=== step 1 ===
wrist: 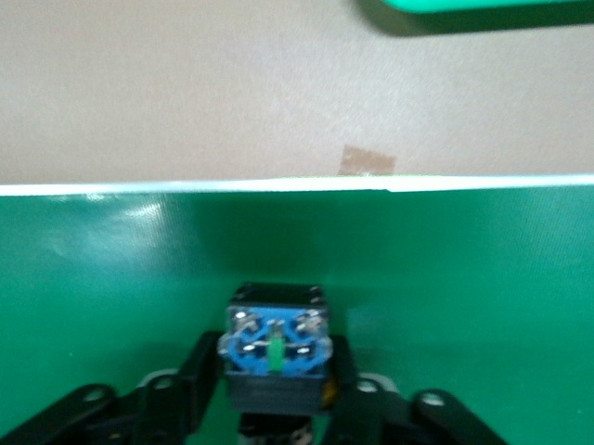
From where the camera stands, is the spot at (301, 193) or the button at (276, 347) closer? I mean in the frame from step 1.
The button at (276, 347)
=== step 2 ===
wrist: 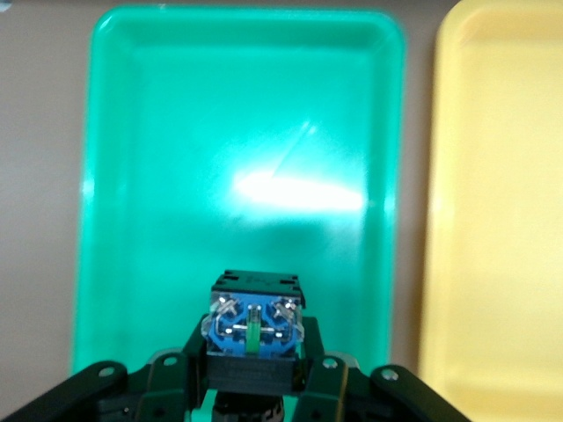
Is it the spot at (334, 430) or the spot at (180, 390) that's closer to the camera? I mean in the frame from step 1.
The spot at (334, 430)
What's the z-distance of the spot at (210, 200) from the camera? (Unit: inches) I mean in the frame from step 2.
11.5 inches
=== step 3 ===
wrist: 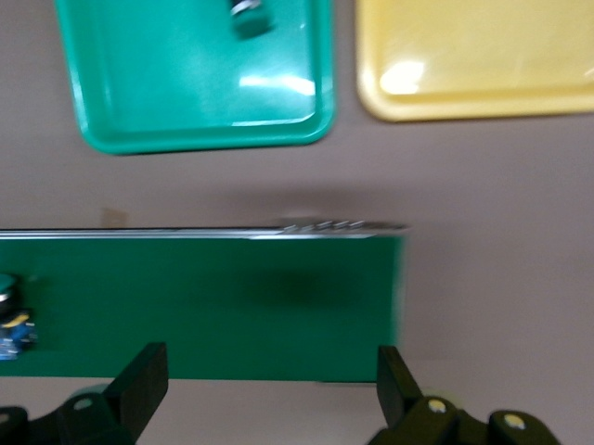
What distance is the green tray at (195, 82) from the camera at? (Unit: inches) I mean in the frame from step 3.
14.2 inches
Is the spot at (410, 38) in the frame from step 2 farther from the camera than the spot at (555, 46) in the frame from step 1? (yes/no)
Yes
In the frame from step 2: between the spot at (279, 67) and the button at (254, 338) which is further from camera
The spot at (279, 67)
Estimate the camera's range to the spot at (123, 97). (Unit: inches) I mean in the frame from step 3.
14.4 inches
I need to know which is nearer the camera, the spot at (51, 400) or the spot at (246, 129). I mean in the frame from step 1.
The spot at (51, 400)
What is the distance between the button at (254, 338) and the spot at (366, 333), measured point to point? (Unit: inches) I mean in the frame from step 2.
6.9 inches
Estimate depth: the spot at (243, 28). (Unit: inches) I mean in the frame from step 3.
13.0 inches
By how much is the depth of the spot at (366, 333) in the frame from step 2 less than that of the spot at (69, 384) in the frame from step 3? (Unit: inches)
7.2 inches
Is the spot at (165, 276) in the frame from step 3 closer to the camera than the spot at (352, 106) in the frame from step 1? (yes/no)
No
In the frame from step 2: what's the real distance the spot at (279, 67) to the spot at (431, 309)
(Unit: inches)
9.1 inches
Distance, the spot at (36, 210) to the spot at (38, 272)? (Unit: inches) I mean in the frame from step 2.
2.2 inches
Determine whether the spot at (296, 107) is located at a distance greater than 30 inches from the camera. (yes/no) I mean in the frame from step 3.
No
